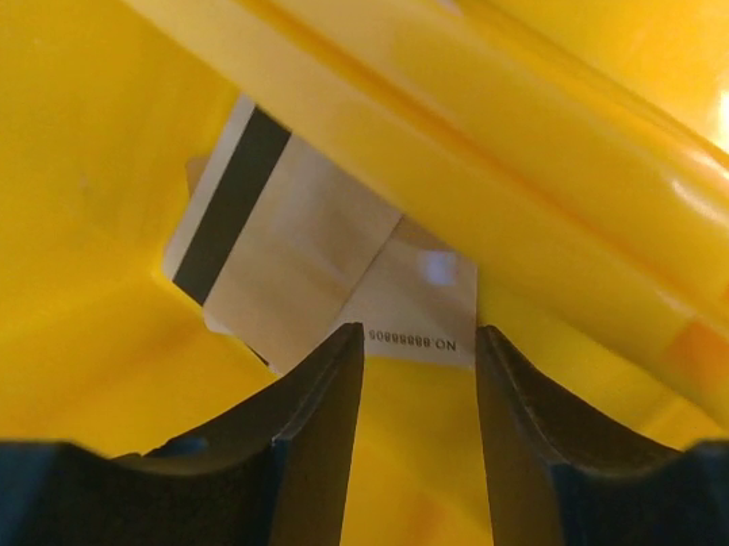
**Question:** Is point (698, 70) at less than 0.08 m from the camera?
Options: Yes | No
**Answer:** No

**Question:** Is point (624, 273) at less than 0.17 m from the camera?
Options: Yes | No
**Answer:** Yes

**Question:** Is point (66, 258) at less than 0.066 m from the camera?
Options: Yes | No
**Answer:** No

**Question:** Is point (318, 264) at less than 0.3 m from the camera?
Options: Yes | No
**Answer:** Yes

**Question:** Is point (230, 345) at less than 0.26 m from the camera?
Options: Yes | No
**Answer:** Yes

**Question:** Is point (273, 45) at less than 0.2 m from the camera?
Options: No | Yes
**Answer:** Yes

